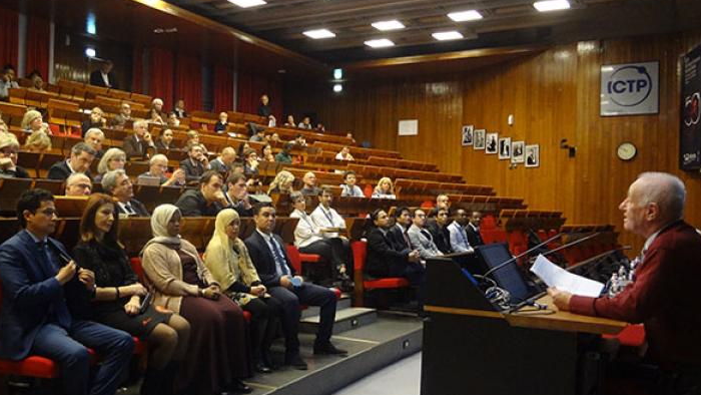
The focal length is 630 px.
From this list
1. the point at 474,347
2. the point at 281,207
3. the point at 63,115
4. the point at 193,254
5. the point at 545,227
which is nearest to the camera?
the point at 474,347

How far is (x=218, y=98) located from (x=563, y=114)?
742 cm

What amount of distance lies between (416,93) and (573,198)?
472 centimetres

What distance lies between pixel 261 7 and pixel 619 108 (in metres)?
6.44

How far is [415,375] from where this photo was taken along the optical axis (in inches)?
167

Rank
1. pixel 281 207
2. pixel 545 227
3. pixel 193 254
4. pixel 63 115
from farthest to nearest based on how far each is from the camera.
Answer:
pixel 545 227, pixel 63 115, pixel 281 207, pixel 193 254

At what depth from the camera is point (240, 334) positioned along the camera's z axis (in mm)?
3315

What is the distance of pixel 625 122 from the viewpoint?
422 inches

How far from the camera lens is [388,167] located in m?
11.6

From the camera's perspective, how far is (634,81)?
1068 cm

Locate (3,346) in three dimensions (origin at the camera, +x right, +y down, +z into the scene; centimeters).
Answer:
(-139, 60, 250)

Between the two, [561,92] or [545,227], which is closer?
[545,227]

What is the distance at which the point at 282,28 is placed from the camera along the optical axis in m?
12.4

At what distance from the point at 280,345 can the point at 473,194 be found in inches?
303

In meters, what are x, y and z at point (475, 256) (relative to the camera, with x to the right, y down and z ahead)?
(0.54, 0.26, 2.73)

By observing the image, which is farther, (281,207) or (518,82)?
(518,82)

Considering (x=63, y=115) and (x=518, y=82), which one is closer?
(x=63, y=115)

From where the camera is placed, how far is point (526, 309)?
225 centimetres

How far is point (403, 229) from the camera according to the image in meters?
5.97

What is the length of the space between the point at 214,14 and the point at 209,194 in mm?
8022

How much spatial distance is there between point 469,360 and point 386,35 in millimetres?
10782

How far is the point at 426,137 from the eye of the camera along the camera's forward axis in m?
14.1

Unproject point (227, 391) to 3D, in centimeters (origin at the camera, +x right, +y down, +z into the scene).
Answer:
(-62, 97, 315)
